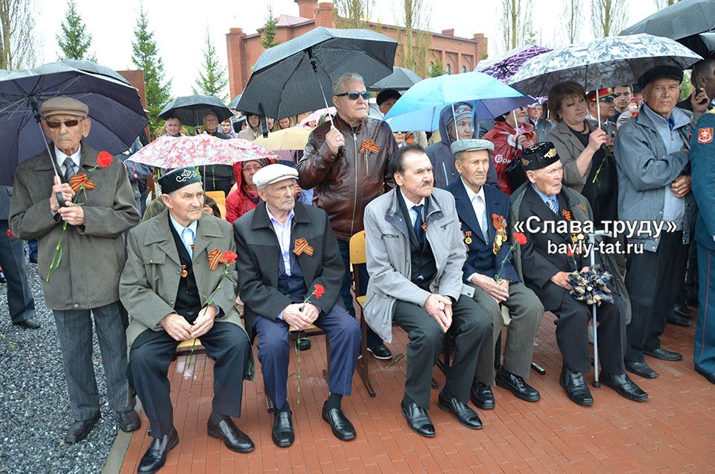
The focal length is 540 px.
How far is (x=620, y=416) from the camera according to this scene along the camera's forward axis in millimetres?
3631

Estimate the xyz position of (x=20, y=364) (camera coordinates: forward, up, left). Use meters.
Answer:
(4.79, -1.12, 2.98)

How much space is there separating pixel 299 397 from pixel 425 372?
1.05 metres

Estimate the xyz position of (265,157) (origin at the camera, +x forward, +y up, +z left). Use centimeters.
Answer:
(470, 69, 80)

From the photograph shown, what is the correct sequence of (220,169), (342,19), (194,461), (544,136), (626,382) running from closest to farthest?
(194,461) → (626,382) → (544,136) → (220,169) → (342,19)

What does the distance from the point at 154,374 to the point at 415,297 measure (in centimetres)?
175

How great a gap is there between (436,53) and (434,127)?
39794 millimetres

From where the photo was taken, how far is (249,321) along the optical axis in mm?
3818

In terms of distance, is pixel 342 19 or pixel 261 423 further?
pixel 342 19

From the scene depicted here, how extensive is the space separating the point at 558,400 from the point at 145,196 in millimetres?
7139

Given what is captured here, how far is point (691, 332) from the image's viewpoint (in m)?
5.00

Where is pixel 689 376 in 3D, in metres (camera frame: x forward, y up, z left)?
(4.15, -1.07, -2.54)

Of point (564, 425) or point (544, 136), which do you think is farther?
point (544, 136)

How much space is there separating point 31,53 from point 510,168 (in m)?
14.5

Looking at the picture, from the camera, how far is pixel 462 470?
313 cm

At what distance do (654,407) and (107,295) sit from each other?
12.4 ft

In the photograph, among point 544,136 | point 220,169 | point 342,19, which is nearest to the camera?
point 544,136

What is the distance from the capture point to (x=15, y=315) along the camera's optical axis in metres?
5.66

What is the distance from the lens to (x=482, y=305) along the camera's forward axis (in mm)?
3918

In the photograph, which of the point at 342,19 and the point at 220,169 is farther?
the point at 342,19

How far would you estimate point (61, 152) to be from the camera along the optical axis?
3.53 metres

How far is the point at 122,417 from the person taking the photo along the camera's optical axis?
371 cm

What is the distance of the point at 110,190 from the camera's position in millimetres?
3609
